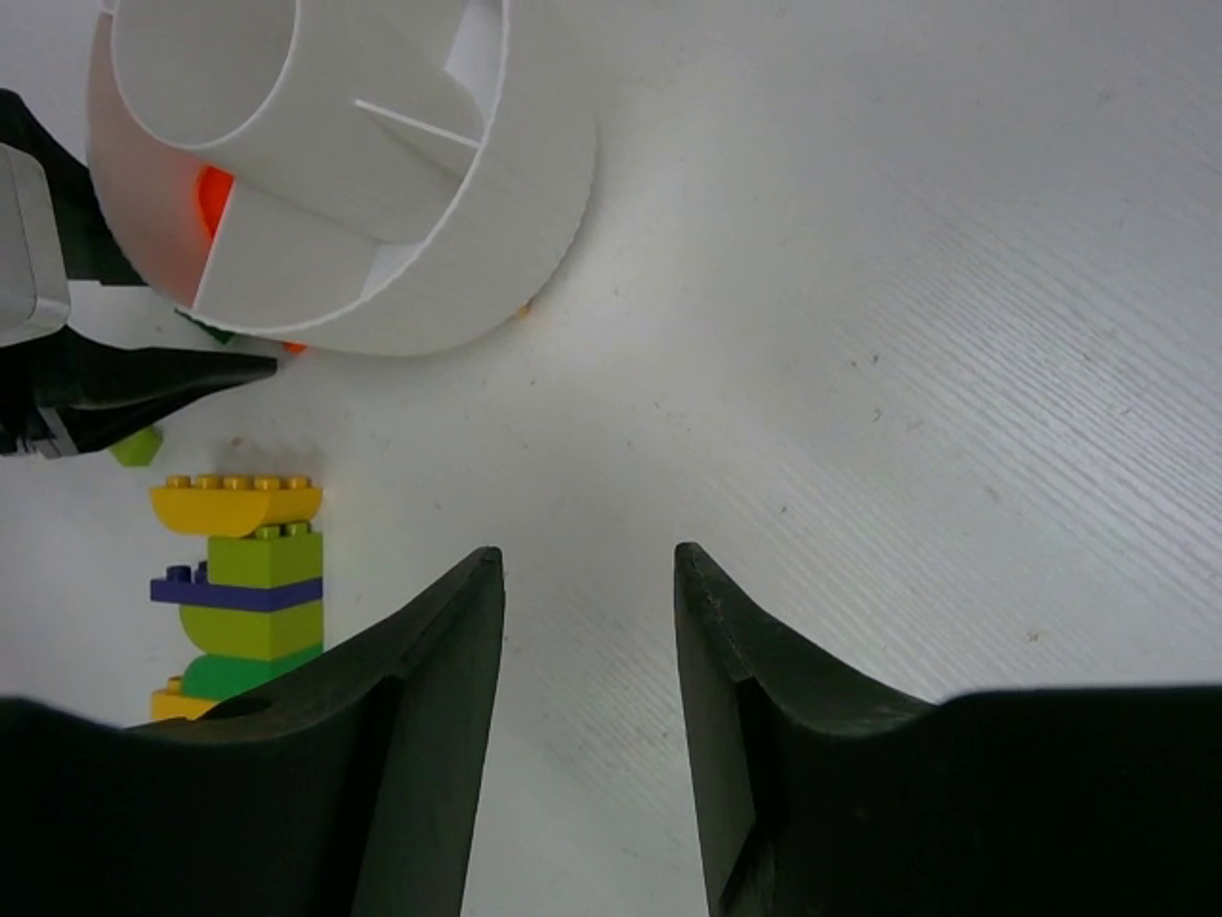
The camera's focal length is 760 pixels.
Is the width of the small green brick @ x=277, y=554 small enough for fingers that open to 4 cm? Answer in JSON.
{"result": true}
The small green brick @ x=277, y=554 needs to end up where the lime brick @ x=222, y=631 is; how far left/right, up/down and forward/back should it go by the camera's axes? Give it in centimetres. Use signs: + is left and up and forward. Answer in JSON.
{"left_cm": 2, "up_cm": -3, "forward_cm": 0}
